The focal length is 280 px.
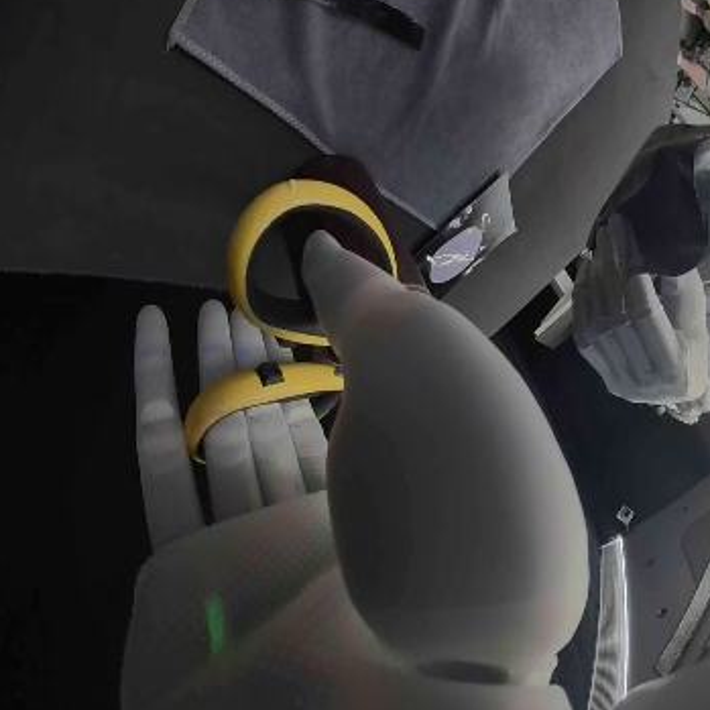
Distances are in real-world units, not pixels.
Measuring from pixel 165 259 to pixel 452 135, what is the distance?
0.256 meters

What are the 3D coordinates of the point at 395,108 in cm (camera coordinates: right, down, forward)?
(2.9, -14.6, 17.0)

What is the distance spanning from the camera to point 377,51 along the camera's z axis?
0.441 ft

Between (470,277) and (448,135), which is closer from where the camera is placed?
(448,135)

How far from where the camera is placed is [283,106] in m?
0.144

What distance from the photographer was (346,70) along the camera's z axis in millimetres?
139

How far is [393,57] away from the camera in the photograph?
5.52 inches

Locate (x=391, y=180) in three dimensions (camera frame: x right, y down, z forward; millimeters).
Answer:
(32, -124, 221)

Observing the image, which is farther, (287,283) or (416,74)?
(287,283)

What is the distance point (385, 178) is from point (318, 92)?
9.0cm

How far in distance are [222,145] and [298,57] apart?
0.065 m

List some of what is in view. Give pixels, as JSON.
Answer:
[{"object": "yellow handles", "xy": [296, 269]}]

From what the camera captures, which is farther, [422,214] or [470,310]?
[470,310]

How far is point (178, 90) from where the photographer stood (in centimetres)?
11.0

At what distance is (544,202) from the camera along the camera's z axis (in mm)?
322

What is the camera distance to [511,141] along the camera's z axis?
22.1 centimetres

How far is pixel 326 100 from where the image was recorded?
151 mm

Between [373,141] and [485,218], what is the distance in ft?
0.623
